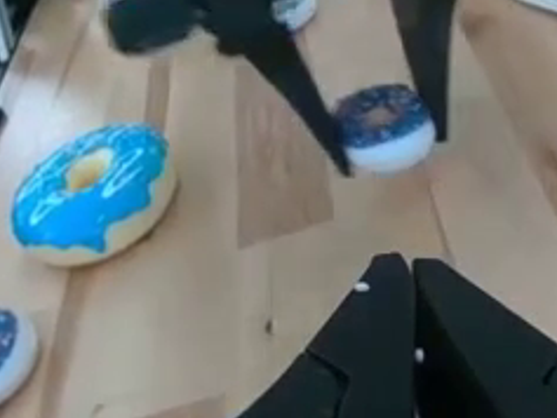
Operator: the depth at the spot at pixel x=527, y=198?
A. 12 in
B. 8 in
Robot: A. 12 in
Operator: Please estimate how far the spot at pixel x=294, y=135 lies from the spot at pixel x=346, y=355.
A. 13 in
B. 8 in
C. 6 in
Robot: A. 13 in
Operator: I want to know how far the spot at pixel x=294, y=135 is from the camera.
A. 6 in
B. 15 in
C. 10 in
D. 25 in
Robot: B. 15 in
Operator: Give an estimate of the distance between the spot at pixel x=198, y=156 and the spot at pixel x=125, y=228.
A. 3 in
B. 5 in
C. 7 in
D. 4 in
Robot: A. 3 in
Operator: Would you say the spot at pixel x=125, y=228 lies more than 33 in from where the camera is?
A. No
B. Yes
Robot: A. No
